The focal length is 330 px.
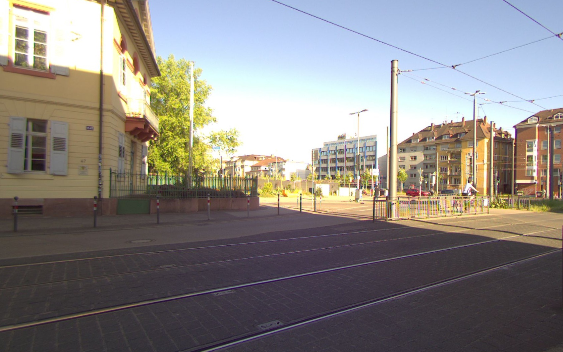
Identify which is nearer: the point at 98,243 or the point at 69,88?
the point at 98,243

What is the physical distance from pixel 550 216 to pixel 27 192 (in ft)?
73.2

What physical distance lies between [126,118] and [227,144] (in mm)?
44256

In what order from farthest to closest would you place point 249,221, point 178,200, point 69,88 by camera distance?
point 178,200 > point 69,88 > point 249,221

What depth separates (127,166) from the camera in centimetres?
1797

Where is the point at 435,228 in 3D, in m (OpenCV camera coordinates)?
(5.01, 1.63, 10.46)

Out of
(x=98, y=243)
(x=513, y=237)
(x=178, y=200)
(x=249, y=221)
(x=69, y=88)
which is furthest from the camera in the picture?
(x=178, y=200)

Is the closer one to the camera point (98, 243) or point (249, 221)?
point (98, 243)

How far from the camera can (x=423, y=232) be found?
9637 millimetres

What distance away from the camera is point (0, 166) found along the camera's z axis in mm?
12627

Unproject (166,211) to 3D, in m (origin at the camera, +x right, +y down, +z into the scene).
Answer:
(-5.24, 1.57, 15.34)

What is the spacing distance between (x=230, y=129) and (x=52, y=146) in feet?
159

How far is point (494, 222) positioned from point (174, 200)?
540 inches

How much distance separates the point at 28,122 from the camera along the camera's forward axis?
14817 mm

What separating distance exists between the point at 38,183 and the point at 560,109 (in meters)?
98.7

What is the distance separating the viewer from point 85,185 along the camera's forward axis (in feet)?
45.7

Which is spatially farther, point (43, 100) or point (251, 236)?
point (43, 100)

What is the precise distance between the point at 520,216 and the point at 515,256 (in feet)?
33.5

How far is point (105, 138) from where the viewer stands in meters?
14.3

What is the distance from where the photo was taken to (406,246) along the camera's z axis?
24.2 ft

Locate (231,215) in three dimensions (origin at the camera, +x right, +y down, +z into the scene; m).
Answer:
(-2.16, 1.67, 14.51)

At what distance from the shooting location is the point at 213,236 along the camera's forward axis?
8.96m

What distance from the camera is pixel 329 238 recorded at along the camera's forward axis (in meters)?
8.40
